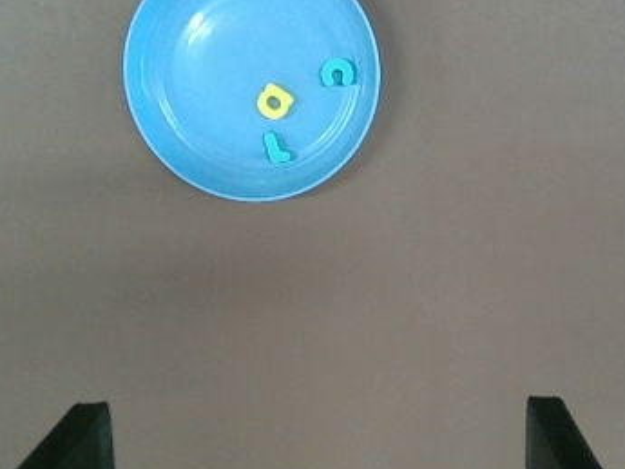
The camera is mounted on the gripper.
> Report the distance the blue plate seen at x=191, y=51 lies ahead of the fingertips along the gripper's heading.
39.8 centimeters
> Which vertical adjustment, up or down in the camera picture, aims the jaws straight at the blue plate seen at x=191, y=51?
up
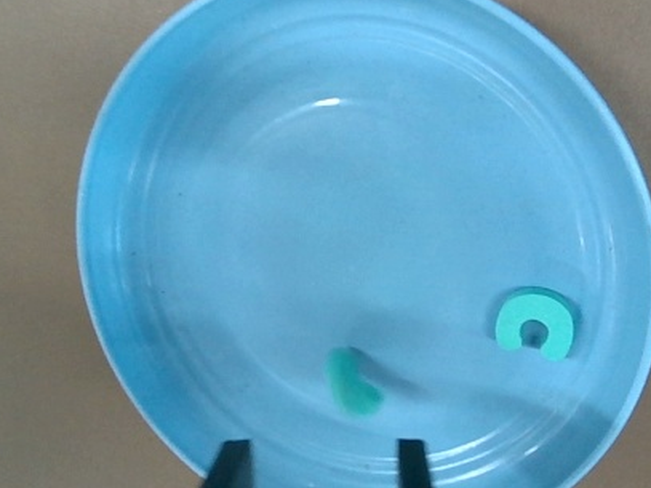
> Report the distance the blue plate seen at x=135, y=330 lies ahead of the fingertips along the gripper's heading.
7.6 centimeters
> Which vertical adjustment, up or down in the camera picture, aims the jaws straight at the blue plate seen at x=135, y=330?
up
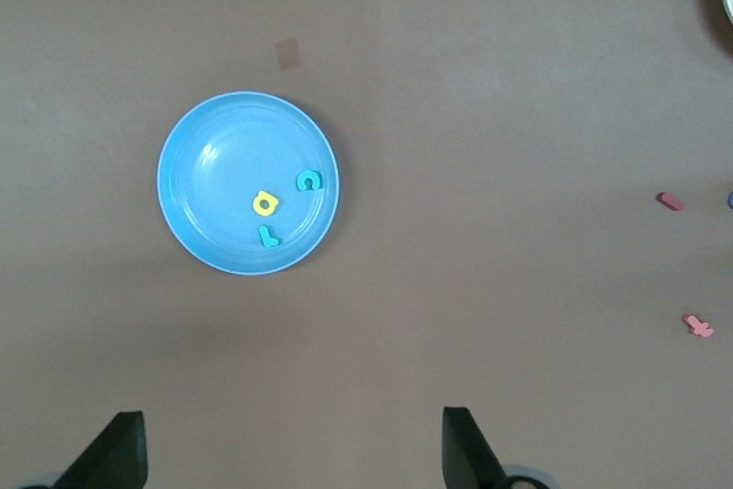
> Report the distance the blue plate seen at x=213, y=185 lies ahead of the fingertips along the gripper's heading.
40.7 centimeters
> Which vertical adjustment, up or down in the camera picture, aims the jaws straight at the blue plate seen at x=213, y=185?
up
